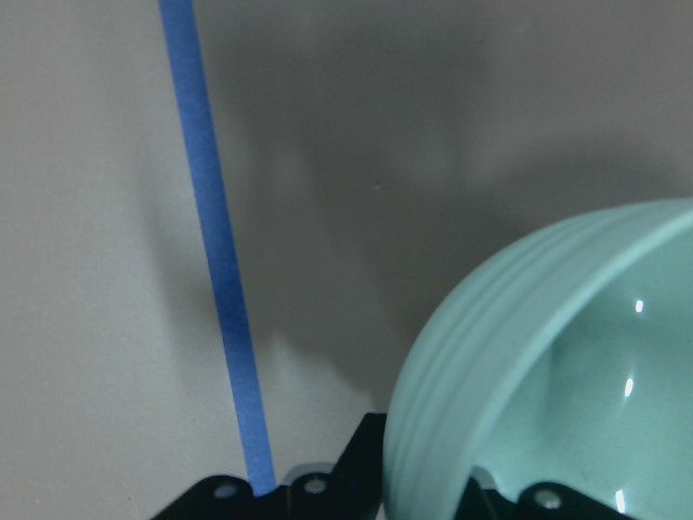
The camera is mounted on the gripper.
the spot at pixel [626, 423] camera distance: 7.0 inches
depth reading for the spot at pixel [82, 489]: 7.4 inches
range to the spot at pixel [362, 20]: 6.3 inches
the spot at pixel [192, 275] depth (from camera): 6.8 inches
